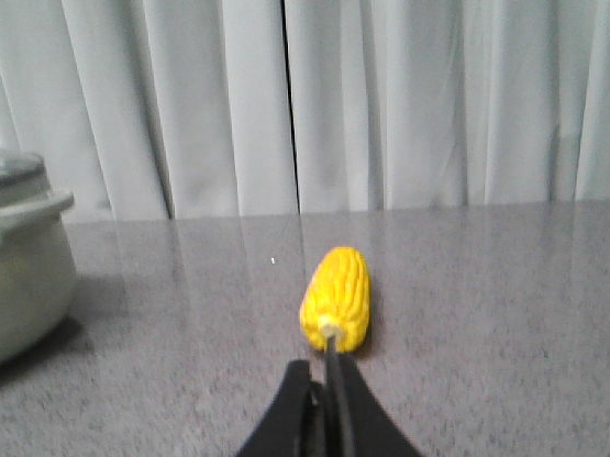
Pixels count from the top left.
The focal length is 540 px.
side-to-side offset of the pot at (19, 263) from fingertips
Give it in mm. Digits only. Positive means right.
-219
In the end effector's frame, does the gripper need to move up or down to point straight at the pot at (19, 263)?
down
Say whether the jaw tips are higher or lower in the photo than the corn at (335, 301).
lower
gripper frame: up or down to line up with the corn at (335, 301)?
down
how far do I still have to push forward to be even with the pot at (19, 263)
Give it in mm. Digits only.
271
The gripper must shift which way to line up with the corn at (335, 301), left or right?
right
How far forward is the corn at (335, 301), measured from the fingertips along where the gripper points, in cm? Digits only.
25.5
